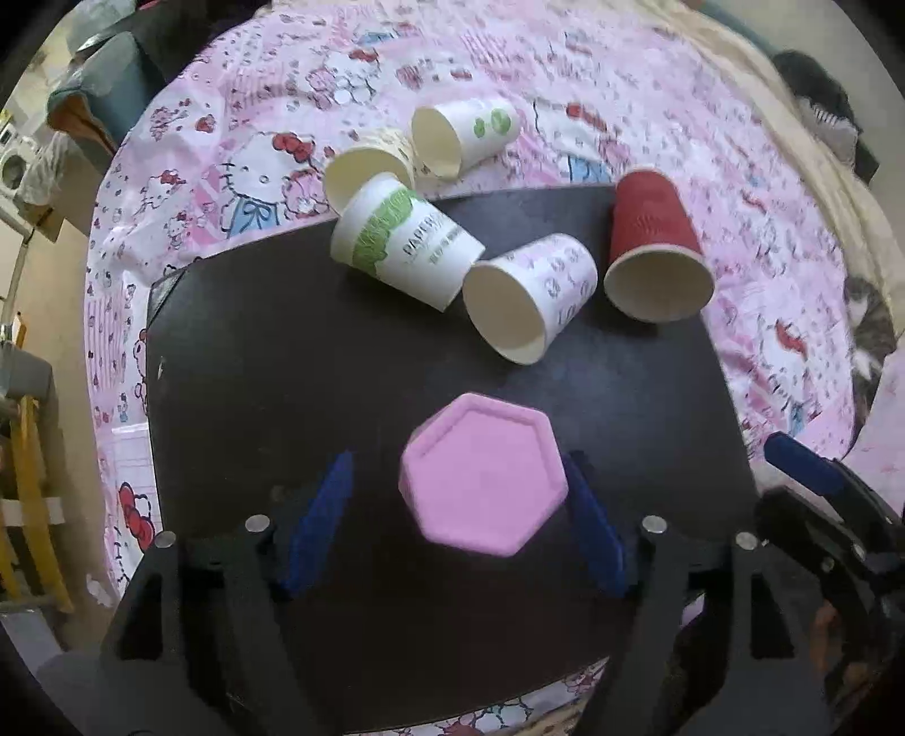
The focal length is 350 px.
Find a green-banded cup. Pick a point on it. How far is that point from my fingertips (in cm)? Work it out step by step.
Where the fingertips would meet: pixel (453, 454), depth ≈ 13.1 cm
Green-banded cup: pixel (401, 249), depth ≈ 19.7 cm
Ahead = object depth - fingertip depth = 19.7 - 13.1 = 6.6 cm
Right of the fingertips ≈ -3.1 cm
Down from the fingertips ≈ -10.2 cm
Total distance = sqrt(ahead^2 + right^2 + down^2) = sqrt(6.6^2 + (-3.1)^2 + (-10.2)^2) = 12.5 cm
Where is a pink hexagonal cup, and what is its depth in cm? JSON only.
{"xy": [484, 473], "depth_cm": 10.0}
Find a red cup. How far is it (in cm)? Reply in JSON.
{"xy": [650, 249], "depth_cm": 19.2}
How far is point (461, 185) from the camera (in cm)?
28.6
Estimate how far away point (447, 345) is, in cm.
24.0
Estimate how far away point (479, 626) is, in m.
0.19
